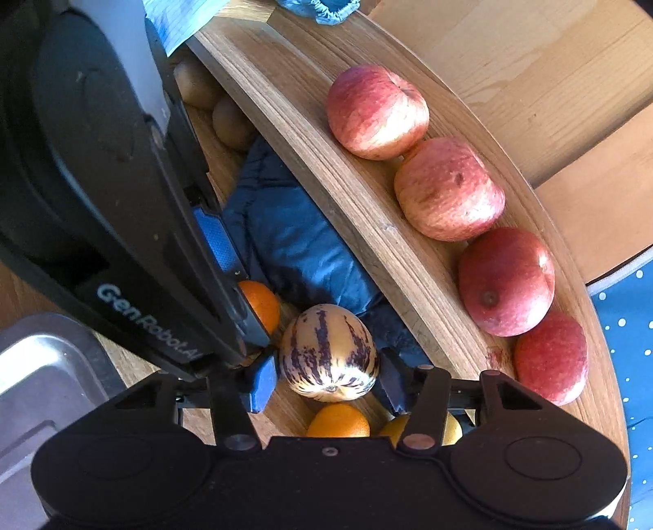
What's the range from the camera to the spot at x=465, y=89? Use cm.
18.7
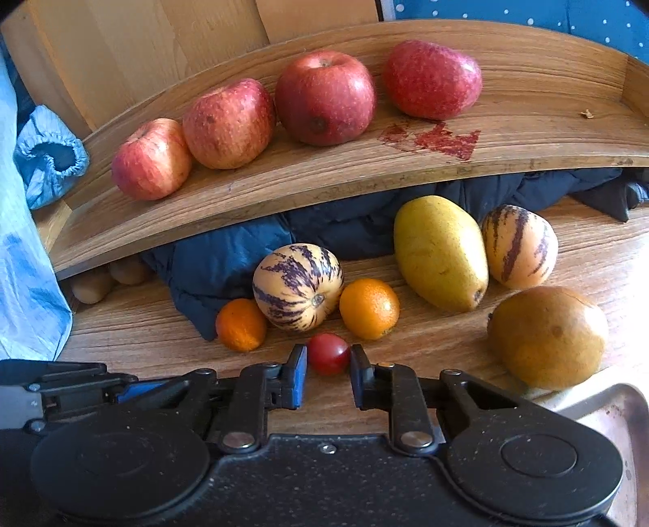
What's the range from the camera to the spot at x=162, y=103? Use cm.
19.6
